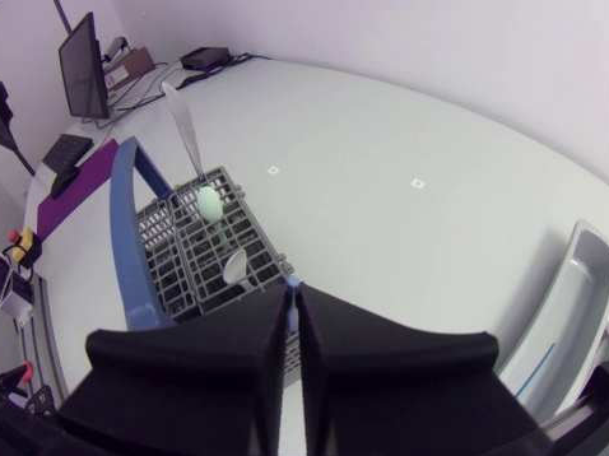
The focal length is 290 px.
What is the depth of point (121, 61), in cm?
167.8
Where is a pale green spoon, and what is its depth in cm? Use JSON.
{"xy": [209, 201], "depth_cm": 25.5}
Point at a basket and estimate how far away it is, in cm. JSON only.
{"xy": [191, 260], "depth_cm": 24.0}
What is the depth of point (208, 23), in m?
0.99
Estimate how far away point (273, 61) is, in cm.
85.8
